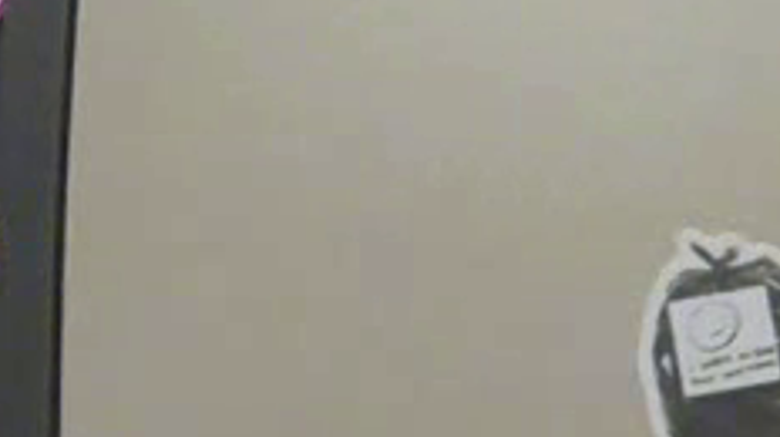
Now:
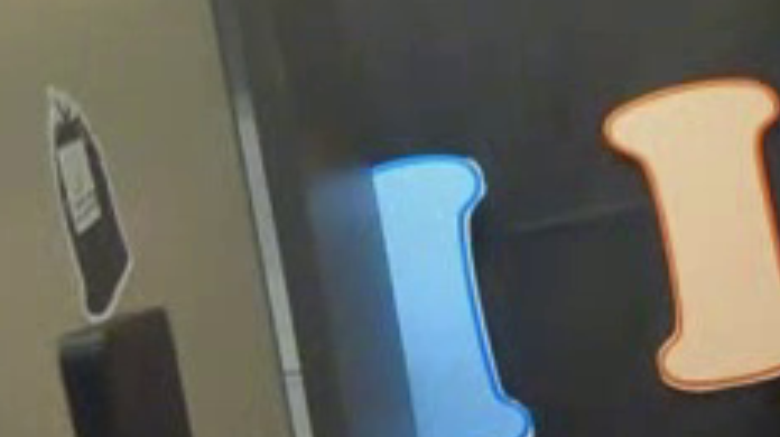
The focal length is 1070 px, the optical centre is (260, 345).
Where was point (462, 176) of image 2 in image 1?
hidden
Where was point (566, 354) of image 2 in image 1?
out of view
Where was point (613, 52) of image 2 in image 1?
out of view
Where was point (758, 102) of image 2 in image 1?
out of view
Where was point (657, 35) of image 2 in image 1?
out of view
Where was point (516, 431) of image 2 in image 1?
out of view
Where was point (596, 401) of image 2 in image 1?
out of view
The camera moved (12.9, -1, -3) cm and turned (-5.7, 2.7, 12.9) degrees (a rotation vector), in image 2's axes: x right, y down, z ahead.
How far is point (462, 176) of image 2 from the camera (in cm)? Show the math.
Match in image 1: hidden, so can't triangulate
Depth by eye ≈ 88.3 cm
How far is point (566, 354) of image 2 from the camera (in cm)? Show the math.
Match in image 1: out of view, so can't triangulate
Depth by eye ≈ 92.9 cm
